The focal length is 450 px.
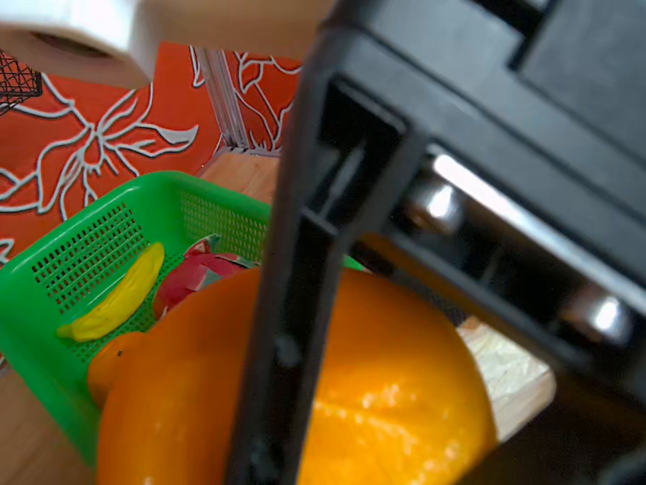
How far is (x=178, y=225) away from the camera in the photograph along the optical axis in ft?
2.034

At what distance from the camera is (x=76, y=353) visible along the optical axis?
518mm

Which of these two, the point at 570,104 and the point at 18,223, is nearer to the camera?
the point at 570,104

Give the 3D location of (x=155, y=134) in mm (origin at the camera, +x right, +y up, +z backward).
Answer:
(-272, 165, -699)

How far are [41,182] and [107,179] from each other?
9.8 centimetres

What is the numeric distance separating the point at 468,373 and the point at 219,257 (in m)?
0.414

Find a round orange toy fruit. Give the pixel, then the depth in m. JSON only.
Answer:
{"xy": [387, 427], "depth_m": 0.067}

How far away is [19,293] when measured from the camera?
0.501 m

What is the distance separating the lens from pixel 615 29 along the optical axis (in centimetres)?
5.1

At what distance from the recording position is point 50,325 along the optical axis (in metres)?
0.533

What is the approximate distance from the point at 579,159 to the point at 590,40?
0.013 m

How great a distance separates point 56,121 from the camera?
21.69 inches

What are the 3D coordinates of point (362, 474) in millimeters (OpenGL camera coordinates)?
(5, -29, -65)

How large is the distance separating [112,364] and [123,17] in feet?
1.356

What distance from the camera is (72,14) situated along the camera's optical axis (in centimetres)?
7.7

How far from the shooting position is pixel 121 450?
2.72 inches

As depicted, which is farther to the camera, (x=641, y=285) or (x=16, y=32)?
(x=16, y=32)

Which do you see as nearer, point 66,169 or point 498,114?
point 498,114
